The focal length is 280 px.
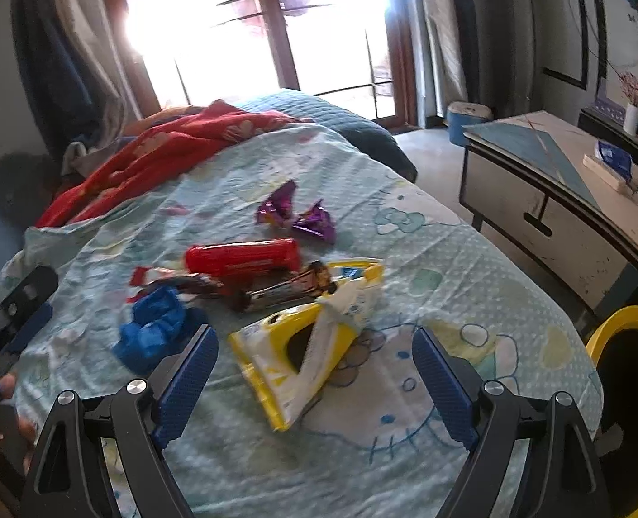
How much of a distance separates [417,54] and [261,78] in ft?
3.427

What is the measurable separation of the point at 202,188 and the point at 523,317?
39.0 cm

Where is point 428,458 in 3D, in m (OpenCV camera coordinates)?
(0.058, 0.105, 0.109)

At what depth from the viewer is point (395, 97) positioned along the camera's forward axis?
1.700 meters

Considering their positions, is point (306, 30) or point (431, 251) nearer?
point (431, 251)

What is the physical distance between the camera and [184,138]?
40.5 centimetres

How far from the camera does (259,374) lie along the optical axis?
5.75 inches

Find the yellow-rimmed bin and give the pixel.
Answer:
[635,412]

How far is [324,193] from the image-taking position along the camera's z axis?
0.959 ft

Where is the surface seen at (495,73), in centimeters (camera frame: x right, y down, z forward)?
(130.4, -136.0, 138.8)

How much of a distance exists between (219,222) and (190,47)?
4.865 feet

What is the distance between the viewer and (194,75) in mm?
1189

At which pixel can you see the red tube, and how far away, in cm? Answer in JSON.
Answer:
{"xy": [241, 254], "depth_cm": 20.6}

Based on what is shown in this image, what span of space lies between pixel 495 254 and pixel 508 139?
2.330 ft

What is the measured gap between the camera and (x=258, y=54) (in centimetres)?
125.6

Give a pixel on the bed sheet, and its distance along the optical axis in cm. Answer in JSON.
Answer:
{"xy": [431, 249], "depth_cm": 21.0}

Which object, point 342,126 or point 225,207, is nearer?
point 225,207

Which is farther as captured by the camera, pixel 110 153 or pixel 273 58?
pixel 273 58

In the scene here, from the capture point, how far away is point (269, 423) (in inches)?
5.44

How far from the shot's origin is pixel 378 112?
5.859 ft

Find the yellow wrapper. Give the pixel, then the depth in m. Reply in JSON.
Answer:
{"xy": [273, 363], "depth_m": 0.149}
